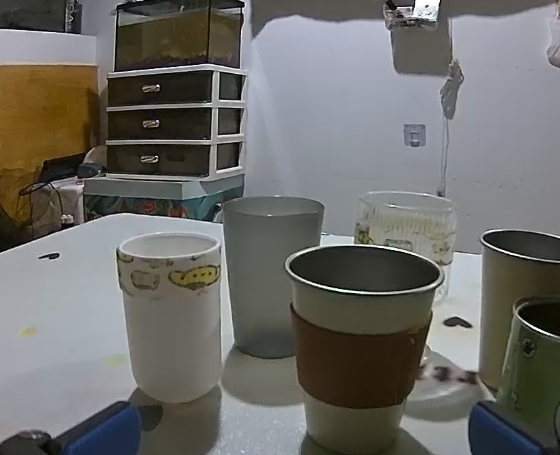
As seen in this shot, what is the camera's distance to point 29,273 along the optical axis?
22.46 inches

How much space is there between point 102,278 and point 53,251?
15.7 cm

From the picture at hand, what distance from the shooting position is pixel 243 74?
133.6 centimetres

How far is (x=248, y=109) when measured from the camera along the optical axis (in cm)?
140.8

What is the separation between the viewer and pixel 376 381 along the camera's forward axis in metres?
0.243

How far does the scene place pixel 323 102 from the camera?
132.6 cm

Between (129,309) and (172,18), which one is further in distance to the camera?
(172,18)

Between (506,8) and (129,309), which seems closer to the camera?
(129,309)

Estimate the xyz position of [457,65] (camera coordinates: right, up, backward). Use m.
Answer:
(0.434, 0.411, -1.172)

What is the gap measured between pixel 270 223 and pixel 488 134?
1.008 metres

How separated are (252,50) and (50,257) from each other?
939 mm

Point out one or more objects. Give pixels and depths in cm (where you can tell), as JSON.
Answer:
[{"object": "frosted grey tumbler", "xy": [272, 274]}, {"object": "plain steel cup", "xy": [512, 281], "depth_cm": 29.9}, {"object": "ribbed glass goblet", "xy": [411, 223]}, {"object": "brown sleeve", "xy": [361, 346], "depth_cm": 23.8}, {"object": "cartoon band", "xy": [193, 274]}, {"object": "white table", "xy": [11, 298], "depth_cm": 49.2}]

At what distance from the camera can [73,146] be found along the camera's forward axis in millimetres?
1514

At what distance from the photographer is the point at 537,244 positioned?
34.0 cm

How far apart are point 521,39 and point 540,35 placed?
0.051m

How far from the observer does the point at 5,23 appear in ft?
4.168

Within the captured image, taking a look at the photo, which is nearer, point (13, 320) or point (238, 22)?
point (13, 320)

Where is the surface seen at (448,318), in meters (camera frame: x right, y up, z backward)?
(0.157, -0.083, -0.452)
